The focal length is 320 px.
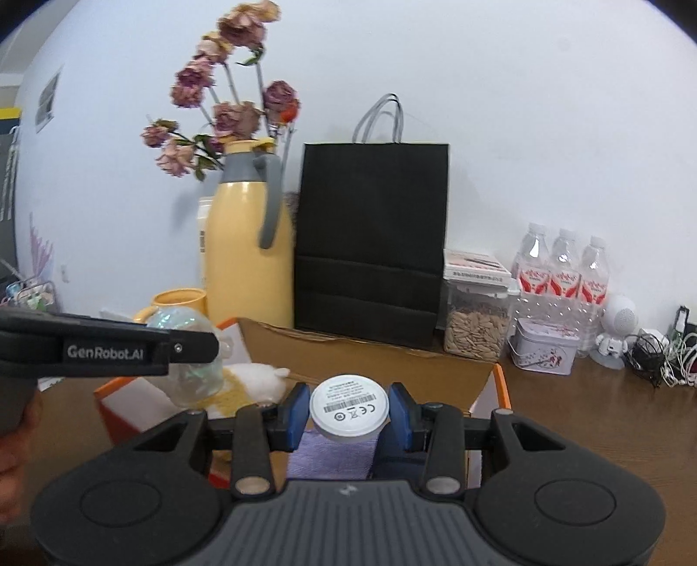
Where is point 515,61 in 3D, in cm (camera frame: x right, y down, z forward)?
(31.5, -48.0, 41.1)

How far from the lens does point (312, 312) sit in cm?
57.1

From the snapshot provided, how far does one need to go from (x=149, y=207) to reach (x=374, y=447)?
90.9 centimetres

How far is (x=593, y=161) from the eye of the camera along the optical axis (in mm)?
423

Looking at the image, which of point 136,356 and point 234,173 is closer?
point 136,356

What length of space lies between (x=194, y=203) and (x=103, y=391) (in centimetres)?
64.7

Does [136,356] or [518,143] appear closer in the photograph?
[136,356]

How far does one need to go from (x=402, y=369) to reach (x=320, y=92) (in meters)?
0.569

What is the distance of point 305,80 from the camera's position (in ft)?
1.810

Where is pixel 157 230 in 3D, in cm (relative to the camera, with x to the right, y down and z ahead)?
(-55.6, -24.4, 80.0)

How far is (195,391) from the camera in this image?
17.9 cm

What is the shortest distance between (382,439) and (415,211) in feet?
1.111

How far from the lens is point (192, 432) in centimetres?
7.6

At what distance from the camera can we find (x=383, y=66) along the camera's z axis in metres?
0.497

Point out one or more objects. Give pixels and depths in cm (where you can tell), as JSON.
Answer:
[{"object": "box", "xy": [375, 370]}, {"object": "purple cloth", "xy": [331, 453], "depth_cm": 27.1}, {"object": "white puck", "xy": [349, 407], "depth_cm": 14.0}]

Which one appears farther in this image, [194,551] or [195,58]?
[195,58]

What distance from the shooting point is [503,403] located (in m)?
0.245

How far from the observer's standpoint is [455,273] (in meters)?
0.427
